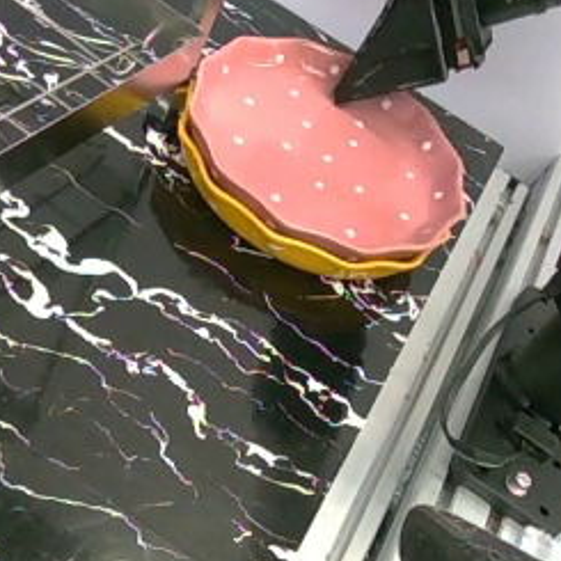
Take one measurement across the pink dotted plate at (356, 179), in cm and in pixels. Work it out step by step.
Real size ≈ 19.4 cm
Edges: (197, 70), (448, 230)
Size in pixels = √((448 − 197)² + (230 − 70)²) = 298 px
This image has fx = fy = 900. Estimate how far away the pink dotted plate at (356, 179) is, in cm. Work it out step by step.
Distance from the camera = focal length × real size ÷ size in pixels = 900 × 19.4 ÷ 298 = 58.6 cm
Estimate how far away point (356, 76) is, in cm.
60.6
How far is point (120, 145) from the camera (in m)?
0.573
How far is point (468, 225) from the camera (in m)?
0.660
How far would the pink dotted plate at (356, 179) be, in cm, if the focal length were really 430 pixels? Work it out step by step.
Distance from the camera = focal length × real size ÷ size in pixels = 430 × 19.4 ÷ 298 = 28.0 cm
